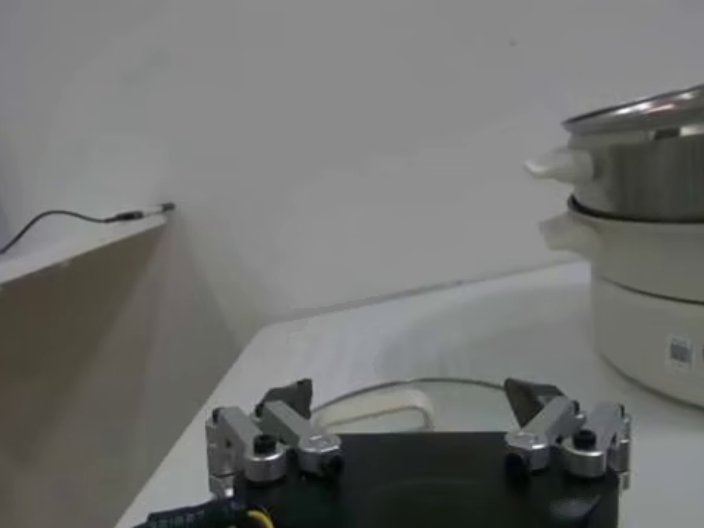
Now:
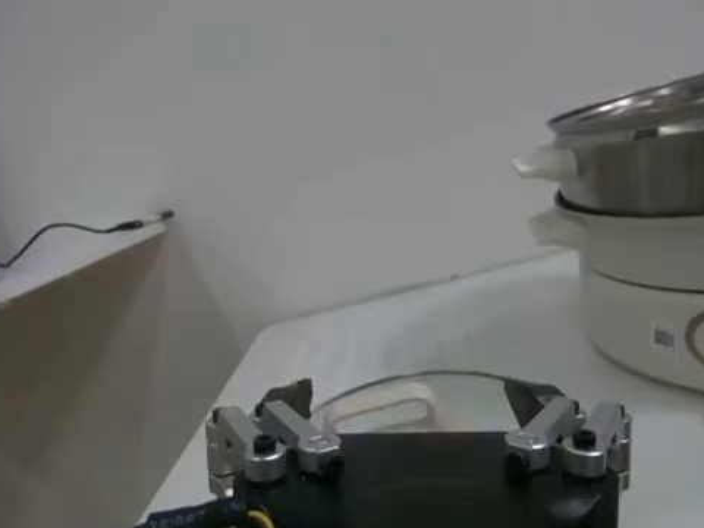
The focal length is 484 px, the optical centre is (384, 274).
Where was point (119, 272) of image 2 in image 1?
[117, 263]
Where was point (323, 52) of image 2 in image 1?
[333, 46]
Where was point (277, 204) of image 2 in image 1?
[281, 201]
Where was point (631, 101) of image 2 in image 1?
[651, 105]
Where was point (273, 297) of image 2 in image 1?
[273, 295]
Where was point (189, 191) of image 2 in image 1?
[192, 184]
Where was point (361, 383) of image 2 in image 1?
[358, 388]
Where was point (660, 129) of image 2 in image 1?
[683, 129]
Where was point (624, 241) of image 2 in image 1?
[640, 248]
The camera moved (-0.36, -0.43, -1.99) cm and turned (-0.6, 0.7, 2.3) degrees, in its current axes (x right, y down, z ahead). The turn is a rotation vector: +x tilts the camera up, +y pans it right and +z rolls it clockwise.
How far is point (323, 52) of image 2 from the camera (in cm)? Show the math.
Match in image 1: (333, 46)
Lens distortion: small
With the camera's turn undone = (333, 46) rotated by (0.6, -0.7, -2.3) degrees = (317, 42)
Disparity in y = 42 - 52 = -10 px
Pixels from centre = 42 - 274 = -232 px
Depth = (focal length * move down - pixels from centre * move ahead) / disparity = (484 * (-0.43) - (-232) * (-1.99)) / (-10) = (-208.12 - 461.68) / (-10) = -669.8 / (-10) = 67.0 cm
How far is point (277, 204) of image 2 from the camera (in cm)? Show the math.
Match in image 1: (281, 201)
Lens distortion: small
With the camera's turn undone = (281, 201) rotated by (0.6, -0.7, -2.3) degrees = (272, 200)
Disparity in x = 272 - 277 = -5 px, too small to triangulate
Depth by eye ~ 73.6 cm
